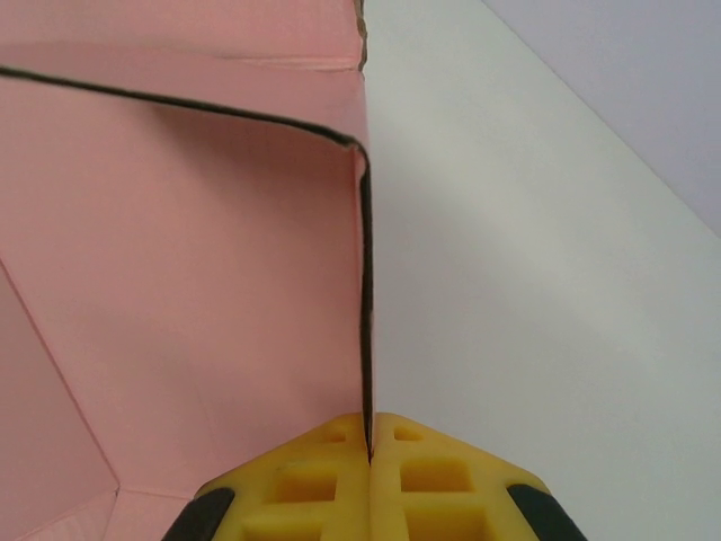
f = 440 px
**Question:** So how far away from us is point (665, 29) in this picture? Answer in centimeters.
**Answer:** About 32.1 centimeters

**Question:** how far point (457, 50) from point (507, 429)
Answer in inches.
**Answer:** About 12.1 inches

